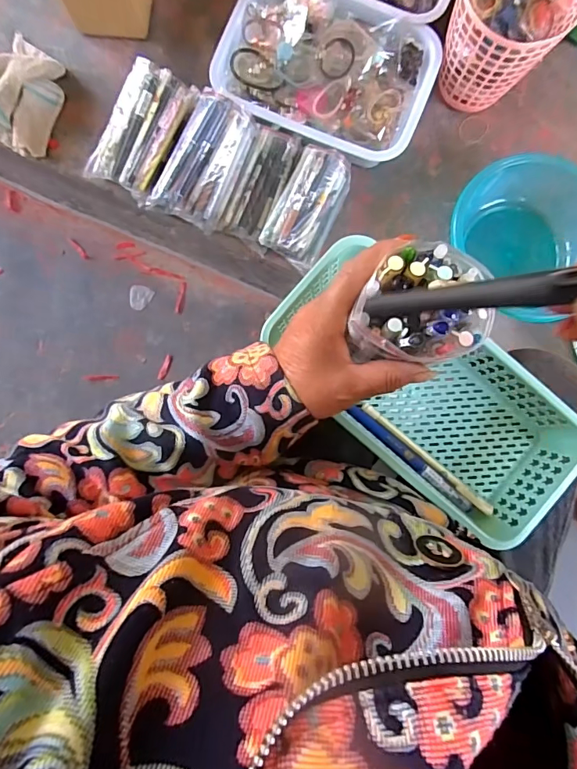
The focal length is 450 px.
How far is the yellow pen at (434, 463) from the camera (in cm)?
39.1
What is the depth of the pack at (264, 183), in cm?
63.6
